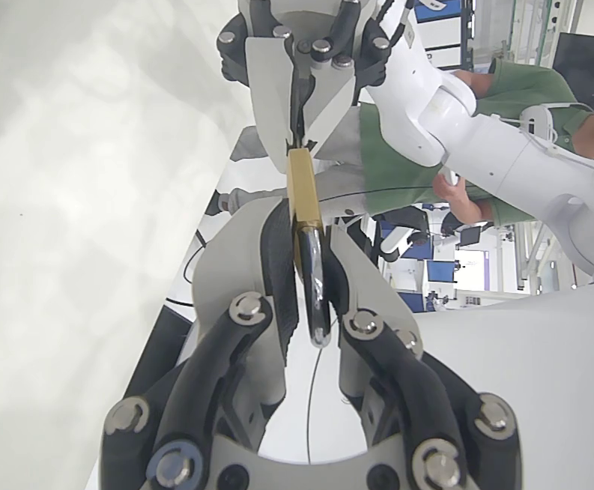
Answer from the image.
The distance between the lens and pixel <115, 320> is 0.358 m.
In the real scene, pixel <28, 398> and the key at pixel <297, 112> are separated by 0.311 m, point to point.
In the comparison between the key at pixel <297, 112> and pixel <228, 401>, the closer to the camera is pixel <228, 401>.
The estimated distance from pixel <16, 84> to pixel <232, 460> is 0.313 m.
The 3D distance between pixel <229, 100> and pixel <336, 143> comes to 0.669 m.
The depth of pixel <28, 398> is 0.284 m.
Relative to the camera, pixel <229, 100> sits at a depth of 0.508 m.
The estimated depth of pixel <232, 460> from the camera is 0.063 m.
